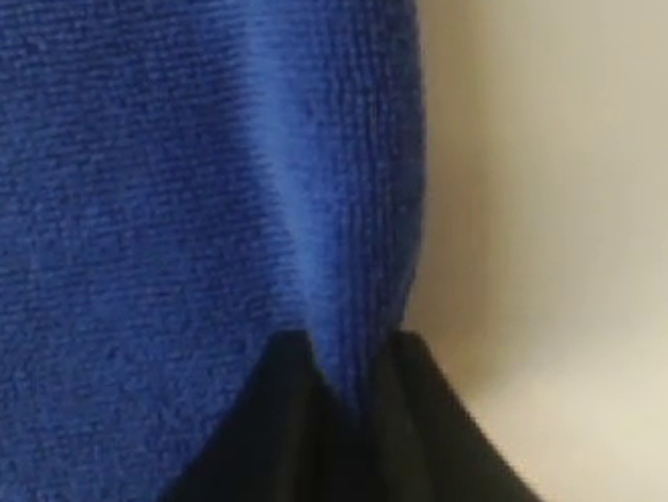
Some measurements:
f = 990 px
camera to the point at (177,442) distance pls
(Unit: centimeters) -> 12.4 centimeters
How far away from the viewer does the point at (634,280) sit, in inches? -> 5.0 inches
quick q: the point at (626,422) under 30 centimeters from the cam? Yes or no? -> yes
